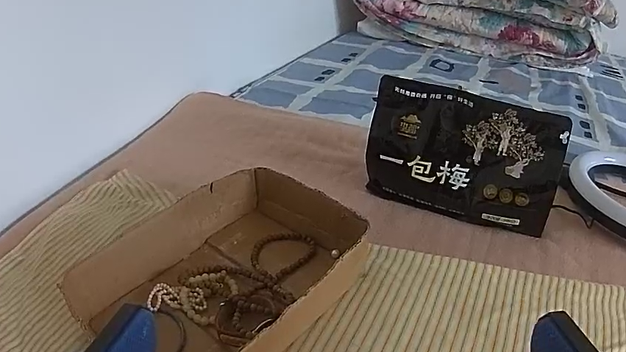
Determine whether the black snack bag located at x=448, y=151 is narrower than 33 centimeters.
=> yes
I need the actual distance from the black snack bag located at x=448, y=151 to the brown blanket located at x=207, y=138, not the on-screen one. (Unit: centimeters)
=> 37.8 centimeters
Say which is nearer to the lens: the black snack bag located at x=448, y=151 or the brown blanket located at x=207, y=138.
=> the black snack bag
